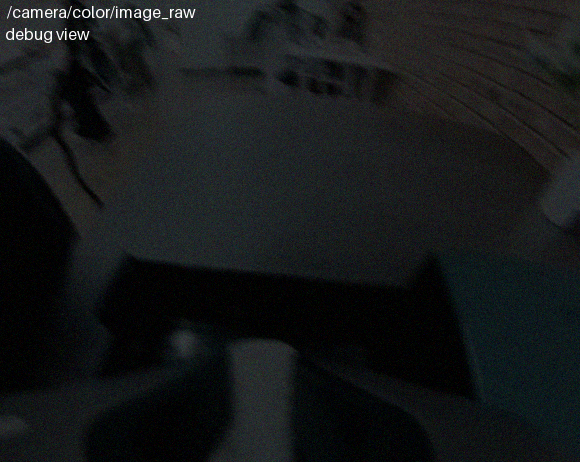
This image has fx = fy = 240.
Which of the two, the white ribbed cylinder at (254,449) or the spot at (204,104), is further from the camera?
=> It's the spot at (204,104).
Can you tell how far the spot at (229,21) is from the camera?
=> 346.8 centimetres from the camera.
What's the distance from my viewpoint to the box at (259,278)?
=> Looks like 14.1 centimetres.
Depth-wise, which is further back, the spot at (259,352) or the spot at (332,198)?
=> The spot at (332,198) is deeper.
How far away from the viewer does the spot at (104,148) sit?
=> It's about 187.9 centimetres away.
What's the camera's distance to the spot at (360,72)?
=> Looks like 144.8 centimetres.
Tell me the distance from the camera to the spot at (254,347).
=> That's 10.3 centimetres.
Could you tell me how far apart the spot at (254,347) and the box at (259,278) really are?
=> Best guess: 4.5 centimetres.
